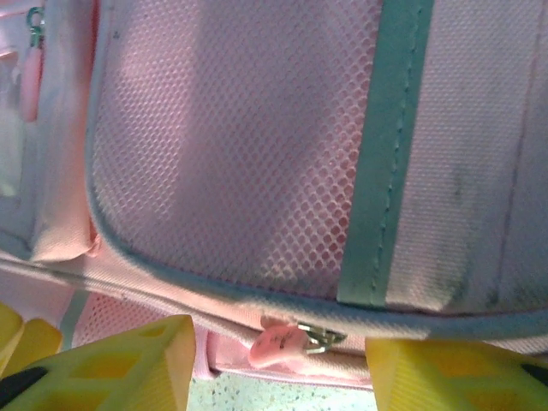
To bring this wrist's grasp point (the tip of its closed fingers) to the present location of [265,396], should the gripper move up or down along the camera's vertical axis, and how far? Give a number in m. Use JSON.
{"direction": "down", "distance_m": 0.081}

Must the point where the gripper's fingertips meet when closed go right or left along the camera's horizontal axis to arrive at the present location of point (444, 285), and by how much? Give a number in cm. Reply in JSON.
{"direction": "right", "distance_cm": 3.2}

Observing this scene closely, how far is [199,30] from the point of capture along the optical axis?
3.48 inches

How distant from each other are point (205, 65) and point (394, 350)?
0.272 feet

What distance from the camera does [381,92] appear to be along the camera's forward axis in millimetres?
70

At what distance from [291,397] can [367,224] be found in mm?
173

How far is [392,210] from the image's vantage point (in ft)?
0.224

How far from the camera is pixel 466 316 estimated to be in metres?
0.064

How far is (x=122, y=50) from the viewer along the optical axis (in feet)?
0.330

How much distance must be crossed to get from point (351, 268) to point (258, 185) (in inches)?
1.12

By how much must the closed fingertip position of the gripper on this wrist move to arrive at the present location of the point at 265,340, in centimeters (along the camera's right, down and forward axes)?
(-0.4, 0.5, 0.7)

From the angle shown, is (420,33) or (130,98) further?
(130,98)

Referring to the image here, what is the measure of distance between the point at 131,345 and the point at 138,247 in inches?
1.09

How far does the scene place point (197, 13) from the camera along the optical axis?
89 millimetres

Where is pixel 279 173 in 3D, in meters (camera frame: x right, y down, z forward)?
(0.001, -0.008, 0.077)

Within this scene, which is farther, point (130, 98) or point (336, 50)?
point (130, 98)

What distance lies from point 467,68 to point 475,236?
34 millimetres

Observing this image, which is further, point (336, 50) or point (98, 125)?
point (98, 125)

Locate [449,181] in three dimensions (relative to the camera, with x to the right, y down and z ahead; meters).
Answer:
(0.035, -0.006, 0.068)

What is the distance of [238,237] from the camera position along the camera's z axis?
81 millimetres

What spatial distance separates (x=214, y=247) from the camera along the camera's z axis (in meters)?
0.083

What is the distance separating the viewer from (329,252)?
73mm

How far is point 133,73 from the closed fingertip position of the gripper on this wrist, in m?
0.087

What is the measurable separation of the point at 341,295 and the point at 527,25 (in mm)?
66

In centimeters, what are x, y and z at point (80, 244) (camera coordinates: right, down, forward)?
(-7.5, 1.4, 12.8)
